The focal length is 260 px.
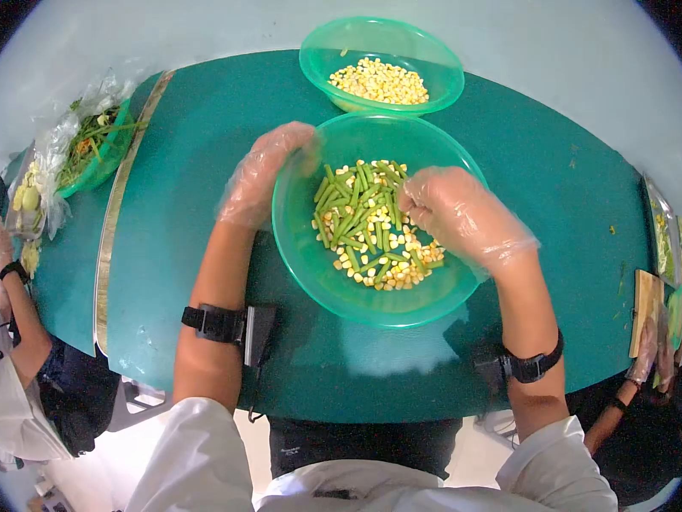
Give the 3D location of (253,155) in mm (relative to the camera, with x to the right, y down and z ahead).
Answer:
(-86, -101, 239)

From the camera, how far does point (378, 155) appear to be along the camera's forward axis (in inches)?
13.11

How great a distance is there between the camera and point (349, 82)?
351 millimetres

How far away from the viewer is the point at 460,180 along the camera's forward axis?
21.3cm

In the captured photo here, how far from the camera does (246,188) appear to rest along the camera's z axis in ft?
0.807

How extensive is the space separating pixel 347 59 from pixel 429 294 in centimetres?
40.4

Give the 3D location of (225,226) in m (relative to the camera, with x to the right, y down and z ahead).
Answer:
(-0.120, -0.031, 0.253)

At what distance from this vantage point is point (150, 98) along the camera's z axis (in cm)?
35.8

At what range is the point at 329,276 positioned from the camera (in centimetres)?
30.4

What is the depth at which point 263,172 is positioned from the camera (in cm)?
24.0

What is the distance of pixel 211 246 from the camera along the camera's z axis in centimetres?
25.4

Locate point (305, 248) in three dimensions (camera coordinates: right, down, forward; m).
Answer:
(-0.042, -0.009, 0.306)

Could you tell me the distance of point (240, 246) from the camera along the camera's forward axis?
261 millimetres
